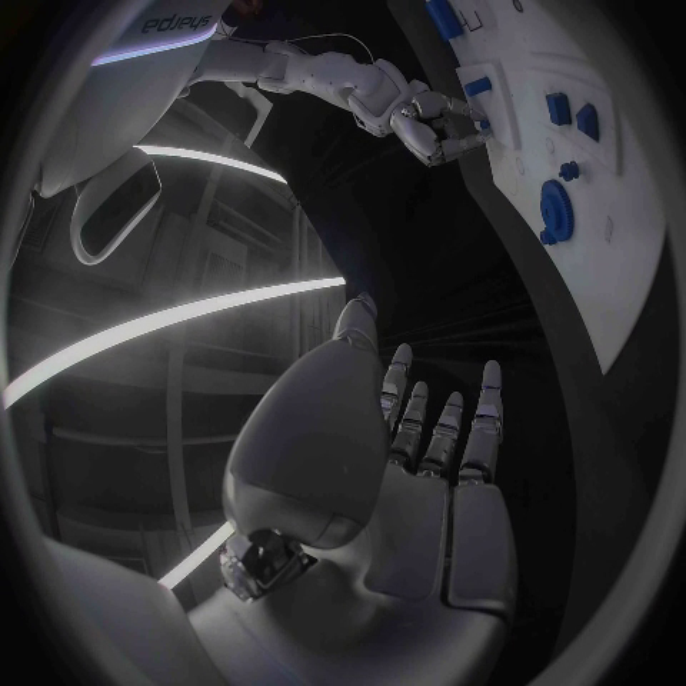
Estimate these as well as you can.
Prompt: What is the distance between the camera and the spot at pixel 206,196?
Response: It's 5.5 ft away.

Prompt: Using depth, how far is the spot at pixel 206,196 from the spot at pixel 313,165?
Response: I'd say 5.3 ft.

Prompt: Camera distance of the spot at pixel 313,165?
Response: That's 3.6 ft.

